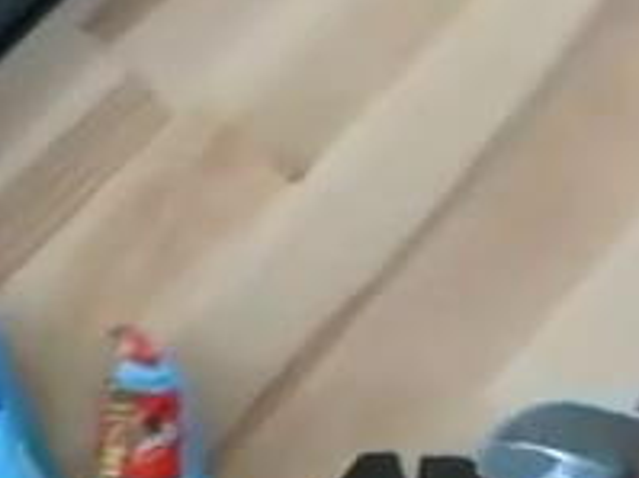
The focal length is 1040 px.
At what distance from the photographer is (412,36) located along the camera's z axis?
0.34m

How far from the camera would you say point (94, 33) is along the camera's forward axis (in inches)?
13.06

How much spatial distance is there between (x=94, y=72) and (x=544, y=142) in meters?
0.14

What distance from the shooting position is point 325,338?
31.9 centimetres

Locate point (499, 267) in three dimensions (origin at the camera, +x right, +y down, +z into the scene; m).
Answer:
(0.056, 0.009, 0.326)

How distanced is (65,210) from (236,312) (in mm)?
61

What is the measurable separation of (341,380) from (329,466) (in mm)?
27

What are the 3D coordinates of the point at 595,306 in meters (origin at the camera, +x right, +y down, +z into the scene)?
(0.086, 0.021, 0.326)

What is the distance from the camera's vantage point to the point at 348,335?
0.32 m

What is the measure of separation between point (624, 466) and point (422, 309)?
7.6 centimetres

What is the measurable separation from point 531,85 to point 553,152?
0.075 feet

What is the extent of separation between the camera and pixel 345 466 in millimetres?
312

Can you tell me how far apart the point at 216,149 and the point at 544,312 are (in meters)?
0.11

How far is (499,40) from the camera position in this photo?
0.34m

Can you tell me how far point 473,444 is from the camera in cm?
31.7

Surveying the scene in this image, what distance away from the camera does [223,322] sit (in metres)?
0.32

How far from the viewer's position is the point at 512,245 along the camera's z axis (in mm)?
328

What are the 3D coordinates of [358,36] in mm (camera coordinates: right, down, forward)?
(12, -64, 337)
